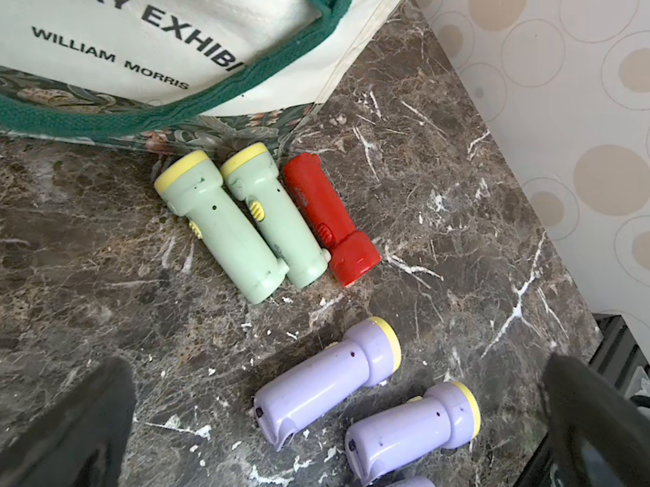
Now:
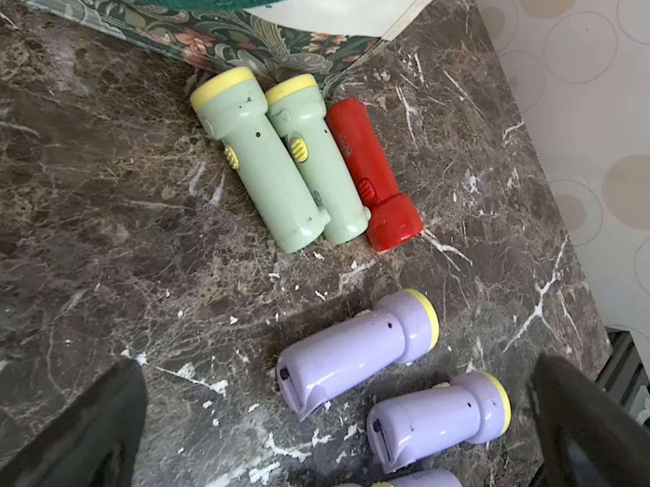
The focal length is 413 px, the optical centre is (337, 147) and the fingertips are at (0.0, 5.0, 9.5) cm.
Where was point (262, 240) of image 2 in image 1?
[232, 296]
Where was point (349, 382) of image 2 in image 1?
[319, 411]
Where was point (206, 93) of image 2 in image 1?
[165, 180]
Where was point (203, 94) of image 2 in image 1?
[164, 181]
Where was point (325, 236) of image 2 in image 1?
[291, 282]
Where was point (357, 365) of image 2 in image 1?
[324, 394]
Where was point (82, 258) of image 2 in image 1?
[73, 340]
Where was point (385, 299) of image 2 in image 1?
[351, 329]
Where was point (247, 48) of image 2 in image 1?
[201, 131]
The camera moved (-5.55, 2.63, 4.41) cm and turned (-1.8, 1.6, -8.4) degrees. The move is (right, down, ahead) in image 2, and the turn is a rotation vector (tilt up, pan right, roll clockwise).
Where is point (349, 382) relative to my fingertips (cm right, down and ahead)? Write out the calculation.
Match in image 1: (319, 411)
Lens distortion: small
With the camera's turn undone = (319, 411) rotated by (1.8, -1.6, 8.4) degrees = (271, 388)
Parallax in x = 271 - 349 = -78 px
Pixels from centre = 271 - 337 = -66 px
Depth = (focal length · move right - pixels from centre · move ahead) / parallax = (413 · (-5.55) - (-66) · 4.41) / (-78) = (-2292.15 - (-291.06)) / (-78) = -2001.09 / (-78) = 25.7 cm
Right of the camera ≈ 0.8 cm
Down from the camera ≈ 13.7 cm
Offset = (right, down, depth) - fingertips = (0.8, 13.7, 25.7) - (0.0, 5.0, 9.5) = (0.8, 8.7, 16.2) cm
Between the fingers? no
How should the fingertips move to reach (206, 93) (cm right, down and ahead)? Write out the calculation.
Match in image 1: (165, 180)
Lens distortion: small
With the camera's turn undone = (165, 180) rotated by (1.8, -1.6, 8.4) degrees = (149, 141)
Parallax in x = 149 - 206 = -57 px
Pixels from centre = 149 - 337 = -188 px
Depth = (focal length · move right - pixels from centre · move ahead) / parallax = (413 · (-5.55) - (-188) · 4.41) / (-57) = (-2292.15 - (-829.08)) / (-57) = -1463.07 / (-57) = 25.7 cm
Right of the camera ≈ -8.1 cm
Down from the camera ≈ -3.1 cm
Offset = (right, down, depth) - fingertips = (-8.1, -3.1, 25.7) - (0.0, 5.0, 9.5) = (-8.1, -8.1, 16.2) cm
Between the fingers? no
